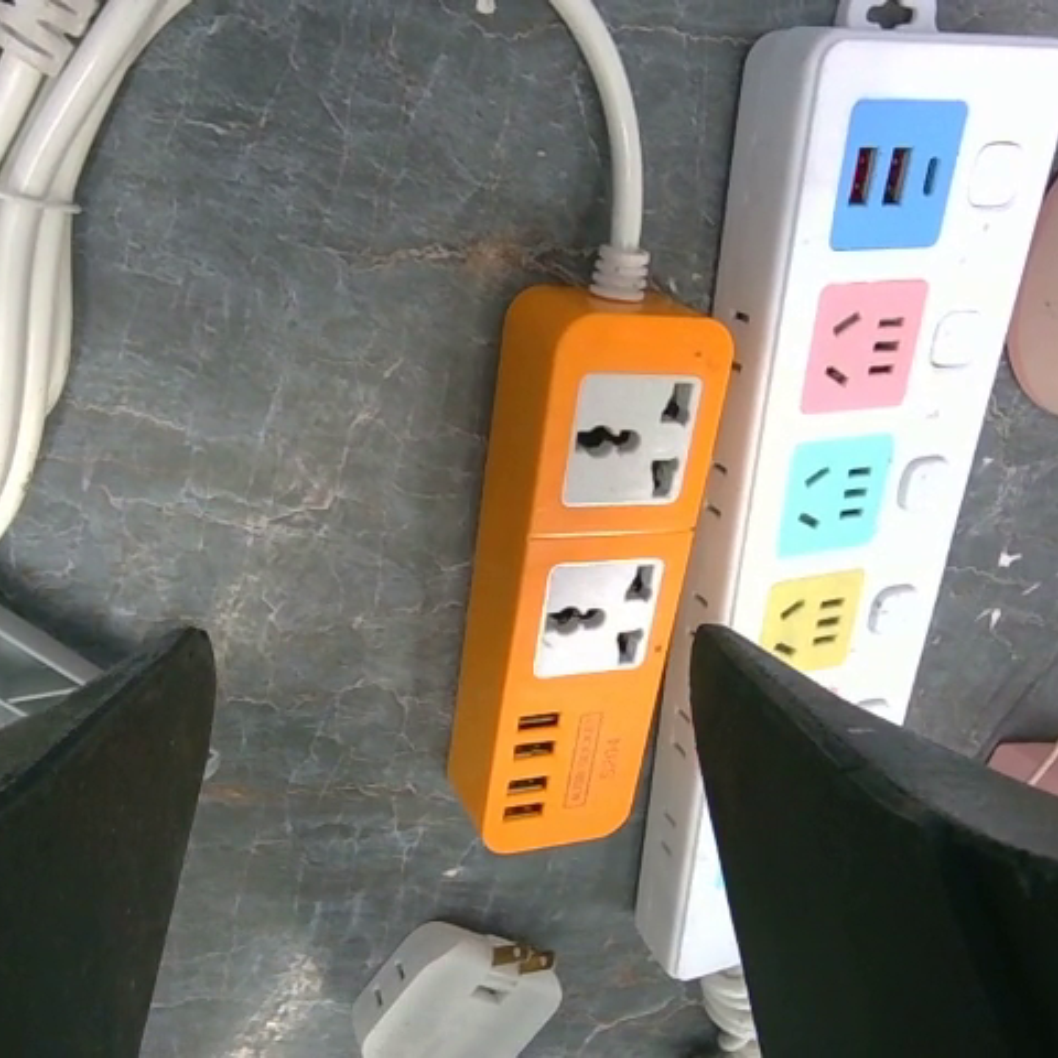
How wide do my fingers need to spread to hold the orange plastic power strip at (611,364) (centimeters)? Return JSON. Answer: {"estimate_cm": 5.5}
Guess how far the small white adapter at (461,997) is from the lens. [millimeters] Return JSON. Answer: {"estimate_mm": 325}
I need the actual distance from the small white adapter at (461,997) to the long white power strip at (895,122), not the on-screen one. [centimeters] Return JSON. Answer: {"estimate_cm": 29.3}
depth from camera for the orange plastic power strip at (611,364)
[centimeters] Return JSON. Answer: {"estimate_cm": 22.3}
